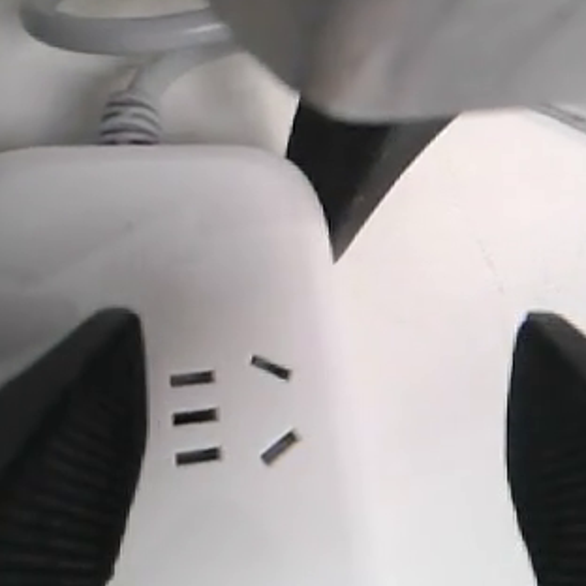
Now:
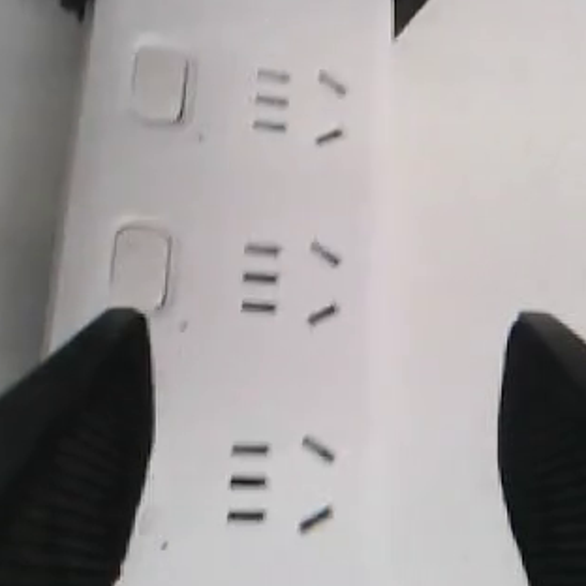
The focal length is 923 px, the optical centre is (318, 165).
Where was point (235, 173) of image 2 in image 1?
[163, 527]
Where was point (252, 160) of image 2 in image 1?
[183, 500]
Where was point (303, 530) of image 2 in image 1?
out of view
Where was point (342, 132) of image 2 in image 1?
[296, 421]
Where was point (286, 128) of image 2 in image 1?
[221, 438]
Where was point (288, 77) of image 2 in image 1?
[211, 364]
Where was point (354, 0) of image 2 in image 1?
[277, 234]
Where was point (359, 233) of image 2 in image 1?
[344, 564]
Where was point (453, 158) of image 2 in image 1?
[433, 383]
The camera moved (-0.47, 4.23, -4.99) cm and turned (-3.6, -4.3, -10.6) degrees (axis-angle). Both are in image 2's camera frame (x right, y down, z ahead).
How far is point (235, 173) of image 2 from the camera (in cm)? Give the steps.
Same point in image 1: (163, 527)
Lens distortion: small
With the camera's turn undone = (163, 527) rotated by (3.6, 4.3, 10.6) degrees = (179, 431)
Parallax in y = 431 - 173 = 258 px
Pixels from centre = 431 - 165 = 266 px
Depth = (focal length · move down - pixels from centre · move ahead) / parallax = (923 · 4.23 - 266 · (-4.99)) / 258 = (3904.29 - (-1327.34)) / 258 = 5231.63 / 258 = 20.3 cm
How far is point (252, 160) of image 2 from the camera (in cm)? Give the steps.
Same point in image 1: (183, 500)
Lens distortion: small
With the camera's turn undone = (183, 500) rotated by (3.6, 4.3, 10.6) degrees = (203, 410)
Parallax in y = 410 - 160 = 250 px
Pixels from centre = 410 - 165 = 245 px
Depth = (focal length · move down - pixels from centre · move ahead) / parallax = (923 · 4.23 - 245 · (-4.99)) / 250 = (3904.29 - (-1222.55)) / 250 = 5126.84 / 250 = 20.5 cm
